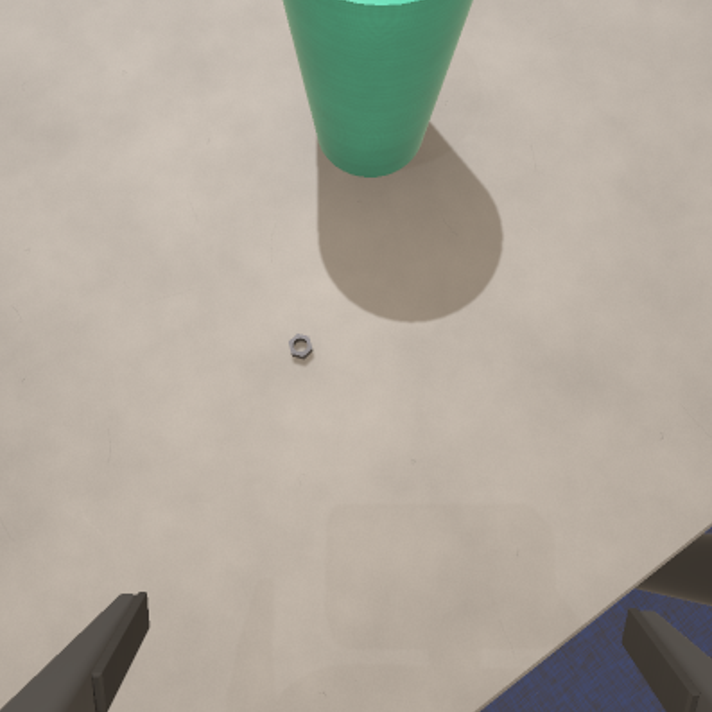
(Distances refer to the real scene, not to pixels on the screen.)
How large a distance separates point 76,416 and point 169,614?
9.6 cm

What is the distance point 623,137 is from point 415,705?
0.28 meters

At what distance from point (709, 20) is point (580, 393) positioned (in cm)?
20.9

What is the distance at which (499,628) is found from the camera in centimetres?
23.7

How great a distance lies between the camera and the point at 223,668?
0.23 m

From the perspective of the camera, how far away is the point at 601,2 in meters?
0.32

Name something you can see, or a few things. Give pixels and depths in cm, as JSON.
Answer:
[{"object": "nut", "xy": [300, 339], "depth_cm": 26.8}, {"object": "cup", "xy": [377, 42], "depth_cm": 20.4}]

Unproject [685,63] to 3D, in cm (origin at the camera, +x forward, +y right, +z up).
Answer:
(31.3, 16.4, 14.4)

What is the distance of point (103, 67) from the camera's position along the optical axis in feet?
1.02

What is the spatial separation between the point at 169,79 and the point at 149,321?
4.97 inches

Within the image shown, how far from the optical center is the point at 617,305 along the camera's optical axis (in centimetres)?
27.7

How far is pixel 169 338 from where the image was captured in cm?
27.1

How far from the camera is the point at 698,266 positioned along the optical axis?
283 mm

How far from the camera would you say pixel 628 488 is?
25.4cm

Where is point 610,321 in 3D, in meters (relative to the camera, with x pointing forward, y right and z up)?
(0.275, 0.116, 0.015)
